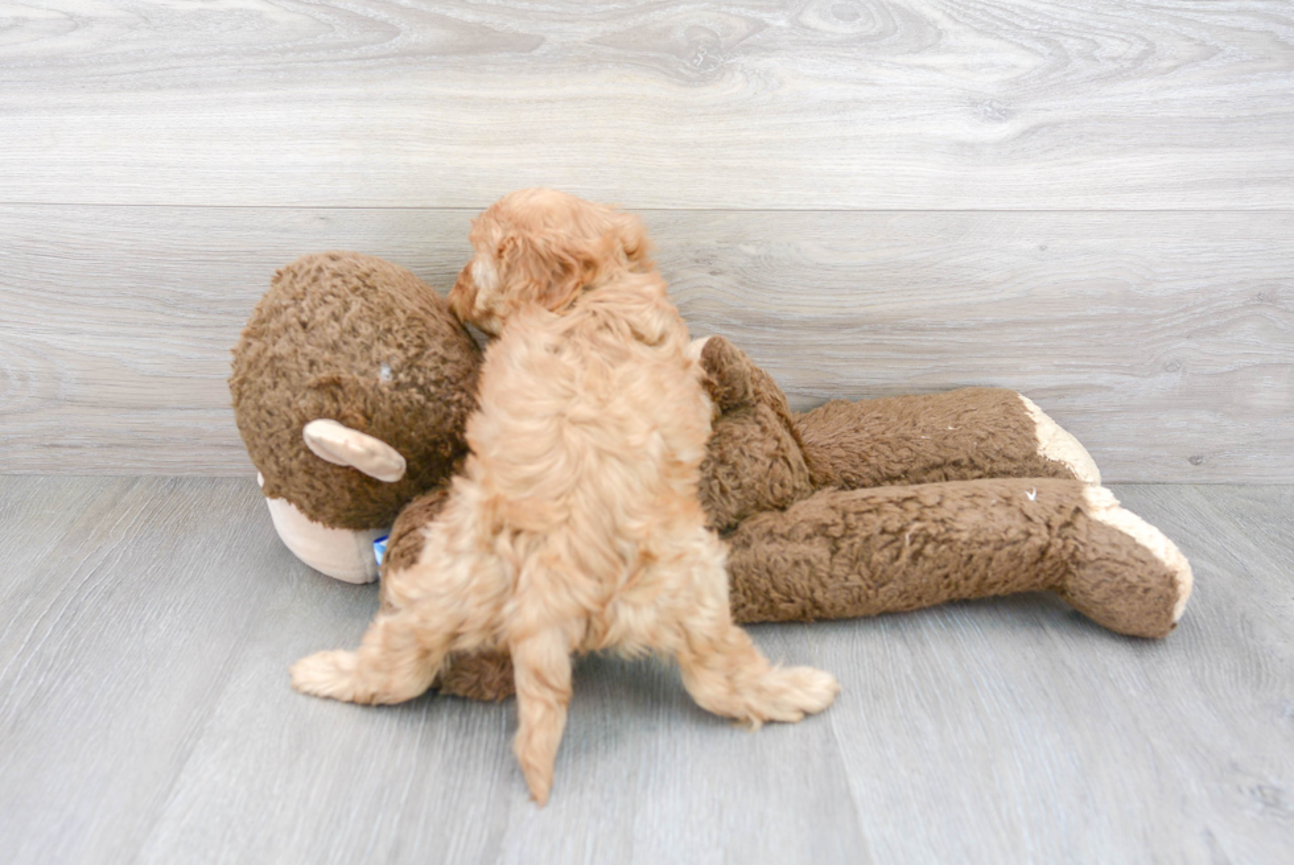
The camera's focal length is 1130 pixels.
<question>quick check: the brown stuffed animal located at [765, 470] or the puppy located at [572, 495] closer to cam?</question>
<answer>puppy</answer>
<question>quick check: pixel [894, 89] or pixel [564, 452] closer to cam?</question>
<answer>pixel [564, 452]</answer>
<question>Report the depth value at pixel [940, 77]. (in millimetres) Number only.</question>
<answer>857</answer>
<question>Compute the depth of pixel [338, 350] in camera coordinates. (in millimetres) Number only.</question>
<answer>749</answer>
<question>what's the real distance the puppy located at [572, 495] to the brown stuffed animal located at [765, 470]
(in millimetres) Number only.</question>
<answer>196</answer>
